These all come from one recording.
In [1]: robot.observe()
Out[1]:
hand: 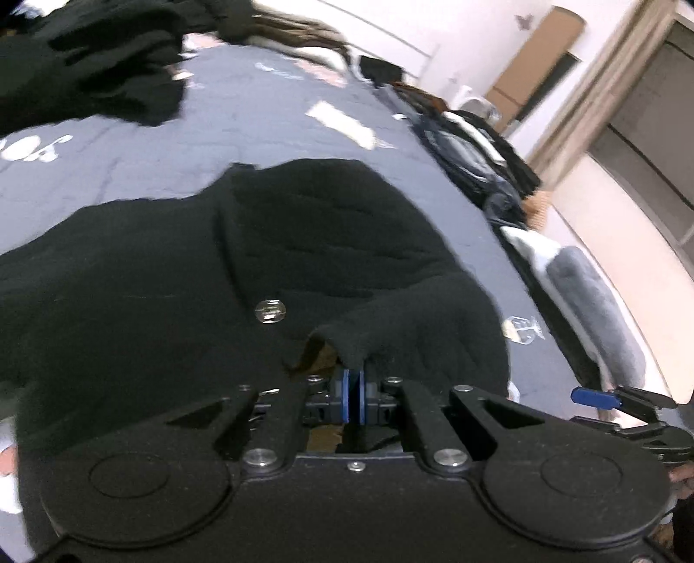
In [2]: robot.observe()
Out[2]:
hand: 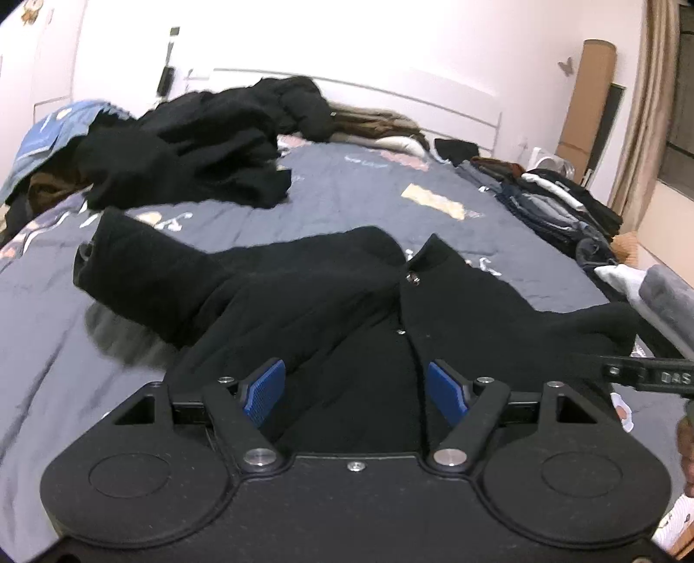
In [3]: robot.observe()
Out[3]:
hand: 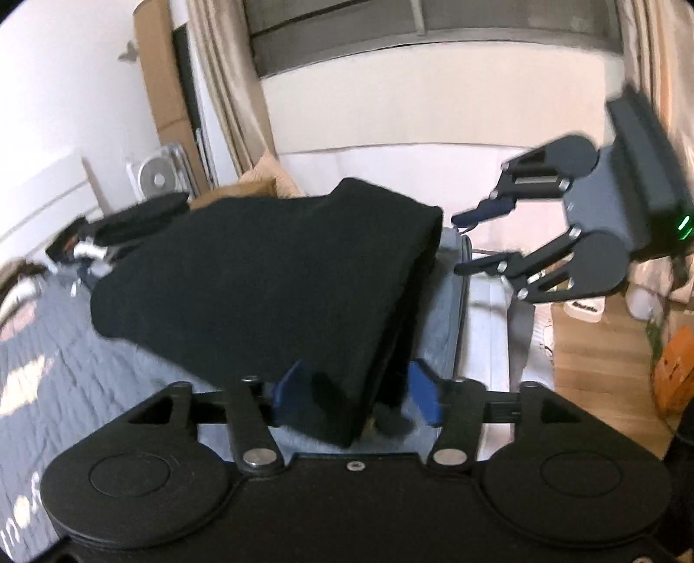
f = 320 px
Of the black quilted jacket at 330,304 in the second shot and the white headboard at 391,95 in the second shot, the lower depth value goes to the black quilted jacket.
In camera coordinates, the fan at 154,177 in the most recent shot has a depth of one hundred forty centimetres.
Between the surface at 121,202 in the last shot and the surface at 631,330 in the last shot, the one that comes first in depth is the surface at 631,330 in the last shot.
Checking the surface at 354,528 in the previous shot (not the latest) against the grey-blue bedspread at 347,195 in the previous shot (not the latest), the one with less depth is the surface at 354,528 in the previous shot (not the latest).
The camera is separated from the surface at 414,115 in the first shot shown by one hundred thirteen centimetres.
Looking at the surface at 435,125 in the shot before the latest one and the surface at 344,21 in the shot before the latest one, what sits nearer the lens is the surface at 344,21 in the shot before the latest one.
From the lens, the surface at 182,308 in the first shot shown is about twenty-three centimetres away.
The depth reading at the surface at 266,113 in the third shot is one hundred twenty-seven centimetres.
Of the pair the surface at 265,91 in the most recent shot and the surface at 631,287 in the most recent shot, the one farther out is the surface at 265,91 in the most recent shot.
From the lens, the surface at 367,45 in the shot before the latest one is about one hundred forty-five centimetres away.
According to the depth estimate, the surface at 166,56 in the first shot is forty-five centimetres from the camera.
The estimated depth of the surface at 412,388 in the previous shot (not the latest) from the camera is twenty-six centimetres.
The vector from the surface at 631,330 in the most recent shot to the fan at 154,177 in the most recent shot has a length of two hundred twenty-four centimetres.
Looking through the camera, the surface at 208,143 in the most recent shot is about one hundred fifty-three centimetres away.
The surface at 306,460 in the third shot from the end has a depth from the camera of six centimetres.
